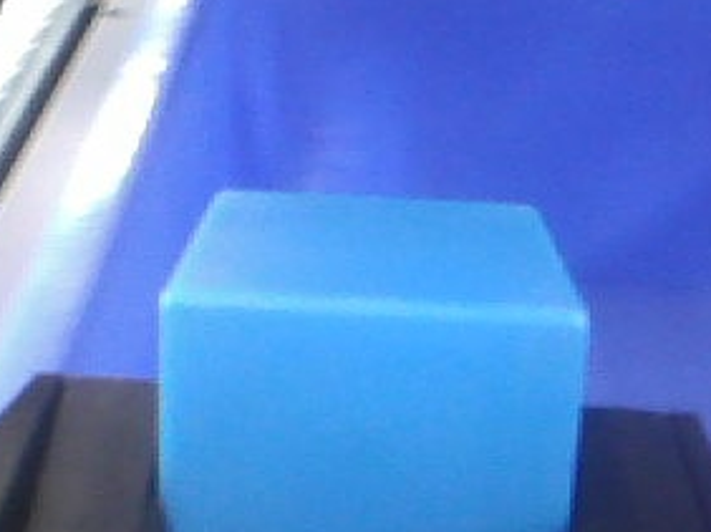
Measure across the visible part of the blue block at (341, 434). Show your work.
Physical size ≈ 3.3 cm
Opposite edges: (163, 425), (573, 447)
Size in the image = √((573 − 163)² + (447 − 425)²) = 411 px
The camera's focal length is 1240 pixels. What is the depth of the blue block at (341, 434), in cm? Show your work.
Distance = focal length × physical size / size in the image = 1240 × 3.3 / 411 = 10.0 cm
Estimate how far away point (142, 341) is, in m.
0.41
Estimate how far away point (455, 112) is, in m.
0.59
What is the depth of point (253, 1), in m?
0.57
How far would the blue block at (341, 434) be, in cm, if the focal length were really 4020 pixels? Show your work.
Distance = focal length × physical size / size in the image = 4020 × 3.3 / 411 = 32.3 cm
